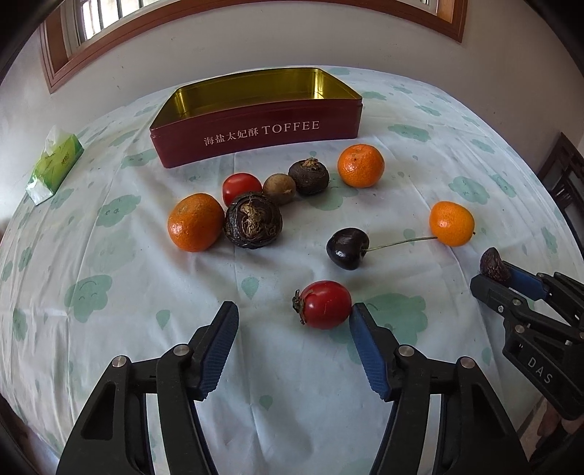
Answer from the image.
**Question:** depth from camera for the spot at (185, 99)
**Answer:** About 27.3 cm from the camera.

**Question:** Depth of the glossy red tomato @ (323, 304) from the viewer?
**Answer:** Approximately 11.1 cm.

**Question:** How much distance lies between the smooth black cherry @ (347, 249) and the empty gold-lined tin @ (256, 110), point to point?
**Answer:** It's about 15.9 cm.

**Question:** How far does the spot at (134, 124) lie from the point of view of this shot?
**Answer:** 31.0 cm from the camera.

**Question:** the depth at the empty gold-lined tin @ (256, 110)?
**Answer:** The depth is 18.6 cm.

**Question:** What's the distance to the smooth black cherry @ (347, 249) from the camera position?
**Answer:** Close to 13.4 cm.

